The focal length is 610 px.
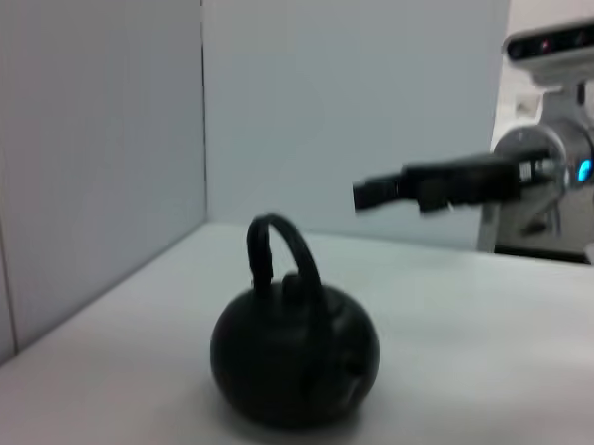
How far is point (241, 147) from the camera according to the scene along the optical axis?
0.88 meters

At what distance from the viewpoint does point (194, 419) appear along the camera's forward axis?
470mm

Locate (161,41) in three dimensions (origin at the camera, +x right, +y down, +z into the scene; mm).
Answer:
(-164, -221, 745)

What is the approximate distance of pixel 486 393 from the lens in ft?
1.67

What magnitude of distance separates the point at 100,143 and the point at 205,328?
22.7cm

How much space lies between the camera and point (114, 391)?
50.3cm

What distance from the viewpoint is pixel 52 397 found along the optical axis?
0.49 m

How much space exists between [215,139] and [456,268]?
38.4 centimetres

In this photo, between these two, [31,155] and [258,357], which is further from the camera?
[31,155]

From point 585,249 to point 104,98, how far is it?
1764 mm

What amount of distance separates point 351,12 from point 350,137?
6.27 inches

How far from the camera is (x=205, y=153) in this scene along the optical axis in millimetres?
894

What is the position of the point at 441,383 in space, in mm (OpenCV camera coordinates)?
(123, 138, 522)

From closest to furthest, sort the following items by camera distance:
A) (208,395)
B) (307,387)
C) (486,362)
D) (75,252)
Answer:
(307,387)
(208,395)
(486,362)
(75,252)

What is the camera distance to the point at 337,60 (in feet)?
2.64

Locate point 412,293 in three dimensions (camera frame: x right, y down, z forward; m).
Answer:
(0.131, 0.081, 0.694)

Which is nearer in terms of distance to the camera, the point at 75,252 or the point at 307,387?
the point at 307,387

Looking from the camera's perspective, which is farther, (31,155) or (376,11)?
(376,11)

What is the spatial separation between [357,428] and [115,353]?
0.24 metres

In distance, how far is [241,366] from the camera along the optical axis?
0.43 meters

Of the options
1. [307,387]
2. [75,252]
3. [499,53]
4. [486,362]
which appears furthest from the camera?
[499,53]

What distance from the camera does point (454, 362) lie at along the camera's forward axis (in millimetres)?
554

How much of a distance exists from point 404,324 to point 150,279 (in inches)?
11.88
